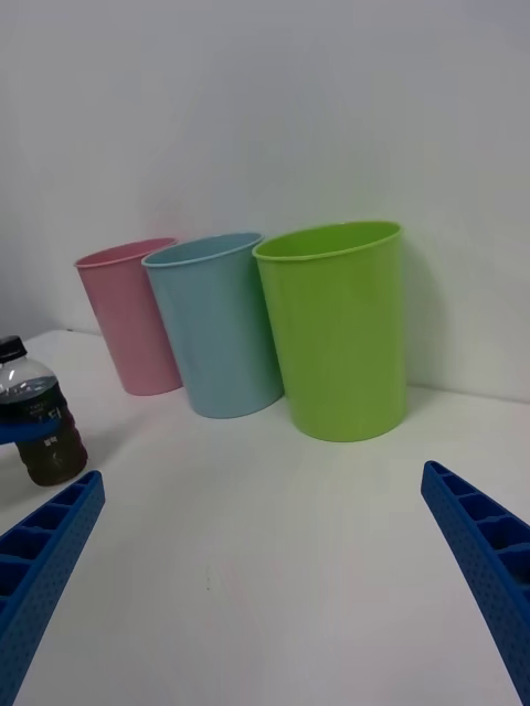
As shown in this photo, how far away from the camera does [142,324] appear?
0.650 metres

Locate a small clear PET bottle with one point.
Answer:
(33, 413)

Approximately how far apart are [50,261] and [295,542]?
35.41 inches

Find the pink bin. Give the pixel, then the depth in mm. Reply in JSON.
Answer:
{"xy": [130, 316], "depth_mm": 641}

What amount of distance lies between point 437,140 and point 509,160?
2.84 inches

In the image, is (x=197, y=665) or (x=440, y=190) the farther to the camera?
(x=440, y=190)

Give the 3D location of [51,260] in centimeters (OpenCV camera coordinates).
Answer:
(-48.8, -22.3, 100.6)

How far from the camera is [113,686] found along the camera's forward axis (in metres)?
0.307

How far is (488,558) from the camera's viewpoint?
0.104 meters

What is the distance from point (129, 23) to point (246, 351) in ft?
1.608

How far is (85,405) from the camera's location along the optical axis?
71.5 centimetres

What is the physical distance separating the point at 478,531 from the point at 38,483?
545mm

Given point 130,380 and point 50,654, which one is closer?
point 50,654

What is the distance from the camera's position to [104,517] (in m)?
0.461

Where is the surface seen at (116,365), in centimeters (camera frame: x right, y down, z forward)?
(-23.9, 1.5, 72.0)

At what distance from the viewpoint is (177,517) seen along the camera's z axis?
1.456 feet

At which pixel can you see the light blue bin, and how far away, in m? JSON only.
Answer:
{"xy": [221, 322], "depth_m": 0.531}

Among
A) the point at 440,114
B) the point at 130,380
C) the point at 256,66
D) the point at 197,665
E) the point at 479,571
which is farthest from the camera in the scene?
the point at 130,380

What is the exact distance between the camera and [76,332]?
42.03 inches

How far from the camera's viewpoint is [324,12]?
0.452 m
